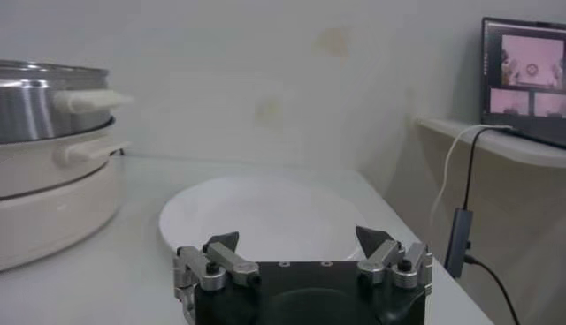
closer one (the spot at (469, 128), the spot at (102, 127)): spot at (102, 127)
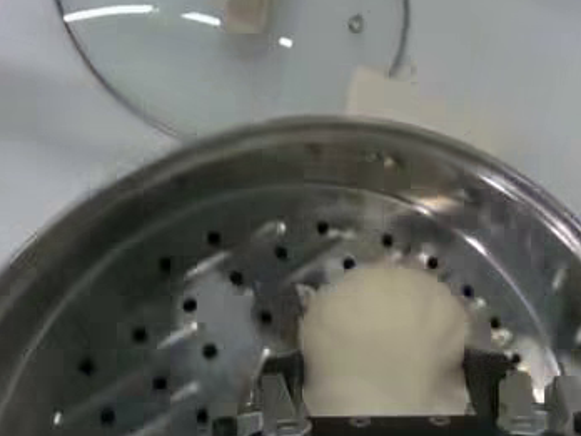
closer one (the spot at (4, 109), the spot at (349, 189)): spot at (349, 189)
